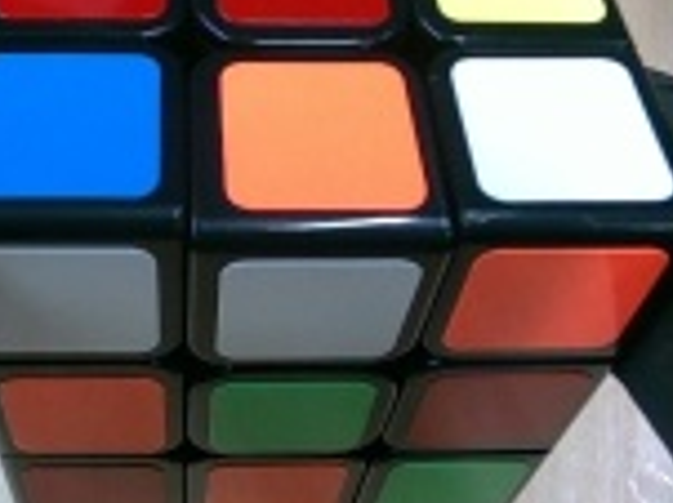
[request] Work out how far the scrambled multicoloured puzzle cube at (309, 153) is from the camera's viewpoint. Use inches.
[reply] About 3.1 inches.
[request] From where this photo was taken, how far away is the spot at pixel (559, 202) (inches)?
[reply] About 3.1 inches.
[request] Tell me the distance from the camera to the spot at pixel (202, 229). Use inches.
[reply] About 2.9 inches.
[request] i need the depth for the spot at pixel (416, 68)
Use inches.
[reply] About 3.3 inches.
[request] Checking: how far is the spot at pixel (327, 260) from my camera right now (inches)?
[reply] About 3.0 inches.
[request] what is distance of the spot at pixel (2, 2) to the camera
Use inches.
[reply] About 3.2 inches.
[request] For this image, determine the depth of the spot at pixel (345, 144). Use inches.
[reply] About 3.1 inches.
[request] Camera-to-spot at pixel (220, 380) range (inches)?
[reply] About 3.5 inches.
